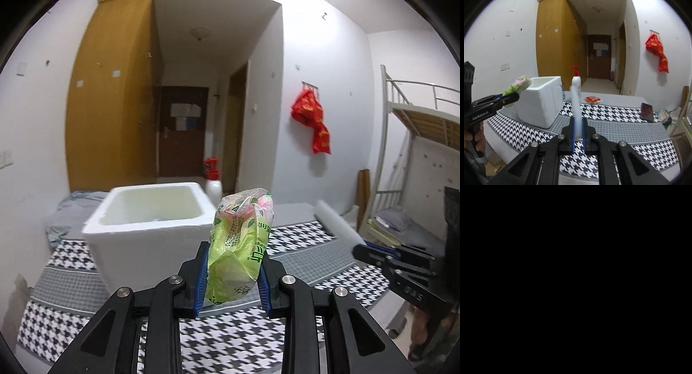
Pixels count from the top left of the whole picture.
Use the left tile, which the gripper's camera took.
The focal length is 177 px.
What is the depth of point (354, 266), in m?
0.35
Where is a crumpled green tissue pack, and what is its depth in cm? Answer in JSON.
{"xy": [240, 244], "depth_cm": 10.1}
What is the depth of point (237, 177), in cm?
235.5
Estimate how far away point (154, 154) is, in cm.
326.6
